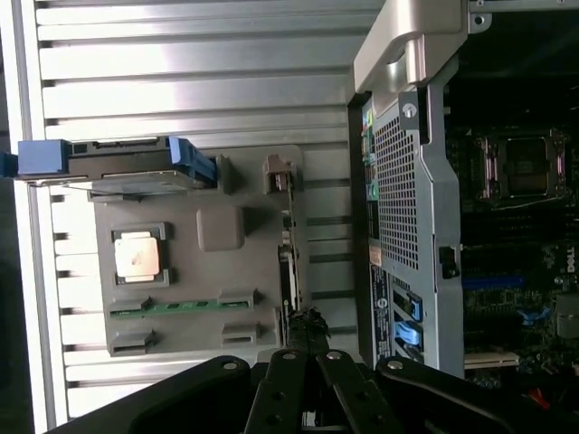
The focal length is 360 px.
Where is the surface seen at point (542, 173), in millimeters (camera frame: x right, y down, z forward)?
(261, -49, 363)

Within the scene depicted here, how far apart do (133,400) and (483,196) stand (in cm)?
37.3

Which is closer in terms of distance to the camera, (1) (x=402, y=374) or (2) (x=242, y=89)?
(1) (x=402, y=374)

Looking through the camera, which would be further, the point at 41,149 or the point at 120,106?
the point at 120,106

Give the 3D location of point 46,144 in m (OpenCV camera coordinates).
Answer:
(-0.146, -0.047, 0.213)

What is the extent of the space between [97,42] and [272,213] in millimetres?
256

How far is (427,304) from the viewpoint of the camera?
8.98 inches

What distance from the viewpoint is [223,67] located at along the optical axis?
372mm

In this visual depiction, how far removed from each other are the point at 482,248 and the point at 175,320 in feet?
1.073

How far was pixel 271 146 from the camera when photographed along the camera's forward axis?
372 millimetres

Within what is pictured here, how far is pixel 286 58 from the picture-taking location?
0.373m

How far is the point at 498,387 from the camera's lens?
0.369 meters

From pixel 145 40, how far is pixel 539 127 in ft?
1.373

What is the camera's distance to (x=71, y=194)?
372 millimetres

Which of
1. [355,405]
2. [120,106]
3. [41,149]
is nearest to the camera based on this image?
[355,405]

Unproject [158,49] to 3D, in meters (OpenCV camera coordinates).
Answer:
(-0.136, -0.180, 0.369)

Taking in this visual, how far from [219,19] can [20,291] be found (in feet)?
1.178

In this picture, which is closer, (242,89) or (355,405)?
(355,405)

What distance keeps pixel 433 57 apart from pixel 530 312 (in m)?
0.300

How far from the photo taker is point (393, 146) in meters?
0.278

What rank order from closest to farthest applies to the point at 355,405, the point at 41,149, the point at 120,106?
the point at 355,405
the point at 41,149
the point at 120,106

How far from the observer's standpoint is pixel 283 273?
0.300 metres

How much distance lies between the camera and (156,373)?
0.381 m
